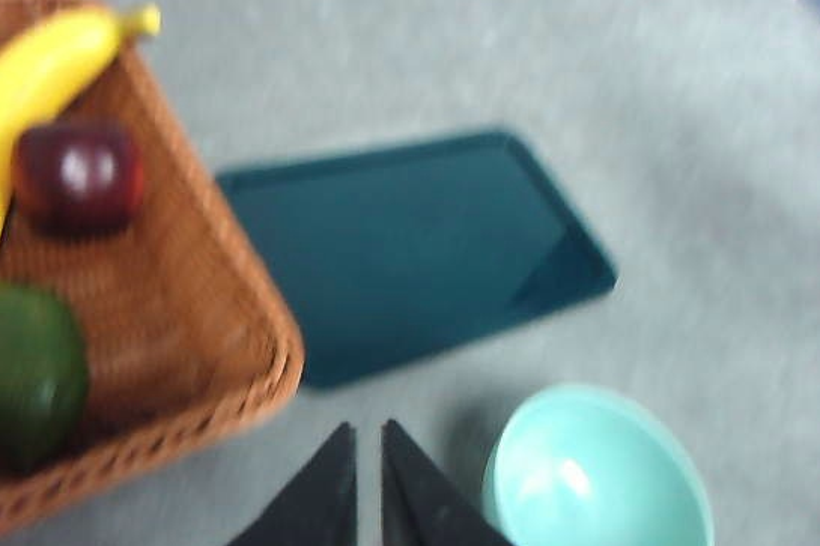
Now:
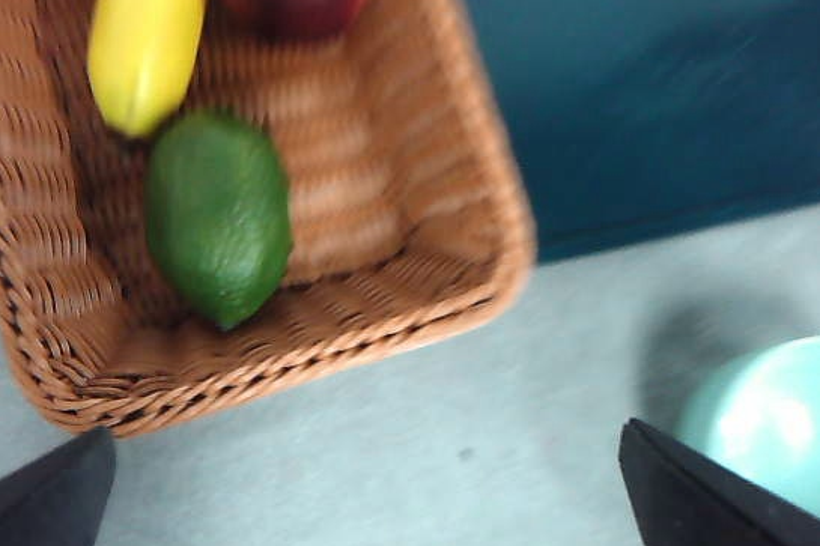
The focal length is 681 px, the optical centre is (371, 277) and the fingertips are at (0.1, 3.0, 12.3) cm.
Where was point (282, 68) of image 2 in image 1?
[79, 259]
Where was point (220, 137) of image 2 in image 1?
[14, 296]
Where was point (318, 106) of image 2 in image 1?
[114, 285]
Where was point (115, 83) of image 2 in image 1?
out of view
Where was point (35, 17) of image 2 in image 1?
out of view
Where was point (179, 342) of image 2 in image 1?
out of view
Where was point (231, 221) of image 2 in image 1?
[25, 356]
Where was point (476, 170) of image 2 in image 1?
[248, 299]
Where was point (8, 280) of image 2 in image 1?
out of view
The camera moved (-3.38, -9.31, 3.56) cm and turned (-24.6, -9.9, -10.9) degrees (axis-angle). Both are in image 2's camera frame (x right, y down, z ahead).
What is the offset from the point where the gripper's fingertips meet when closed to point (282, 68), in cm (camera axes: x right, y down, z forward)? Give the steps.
Same point in image 1: (79, 259)
Lens distortion: small
With the camera's turn undone = (79, 259) rotated by (24.6, 9.9, 10.9) degrees = (222, -96)
Shift in y = -96 − 68 = -164 px
Pixels from centre = -96 − 277 = -373 px
Depth = (focal length × move down − pixels from centre × move ahead) / shift = (681 × (-9.31) − (-373) × 3.56) / (-164) = (-6340.11 − (-1327.88)) / (-164) = -5012.23 / (-164) = 30.6 cm
Right of the camera = (x − centre x) × depth / focal length = (282 − 371) × 30.6 / 681 = -4.0 cm
Down from the camera = (y − centre y) × depth / focal length = (68 − 277) × 30.6 / 681 = -9.4 cm
Offset = (right, down, depth) − fingertips = (-4.0, -9.4, 30.6) − (0.1, 3.0, 12.3) = (-4.1, -12.4, 18.3) cm
If I closed now, would that point be between the fingertips? no
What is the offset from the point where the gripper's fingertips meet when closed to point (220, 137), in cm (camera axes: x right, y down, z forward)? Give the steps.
Same point in image 1: (14, 296)
Lens distortion: small
With the camera's turn undone = (14, 296) rotated by (24.6, 9.9, 10.9) degrees = (157, -63)
Shift in y = -63 − 137 = -200 px
Pixels from centre = -63 − 277 = -340 px
Depth = (focal length × move down − pixels from centre × move ahead) / shift = (681 × (-9.31) − (-340) × 3.56) / (-200) = (-6340.11 − (-1210.4)) / (-200) = -5129.71 / (-200) = 25.6 cm
Right of the camera = (x − centre x) × depth / focal length = (220 − 371) × 25.6 / 681 = -5.7 cm
Down from the camera = (y − centre y) × depth / focal length = (137 − 277) × 25.6 / 681 = -5.3 cm
Offset = (right, down, depth) − fingertips = (-5.7, -5.3, 25.6) − (0.1, 3.0, 12.3) = (-5.8, -8.3, 13.3) cm
If I closed now, would that point be between the fingertips? no
